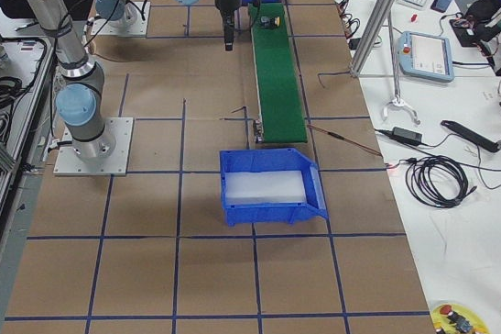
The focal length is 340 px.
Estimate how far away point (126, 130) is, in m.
1.259
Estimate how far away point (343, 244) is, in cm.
104.4
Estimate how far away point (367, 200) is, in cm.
111.9
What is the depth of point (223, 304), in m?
0.964
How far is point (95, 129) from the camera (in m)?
1.101
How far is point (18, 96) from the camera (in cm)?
225.3
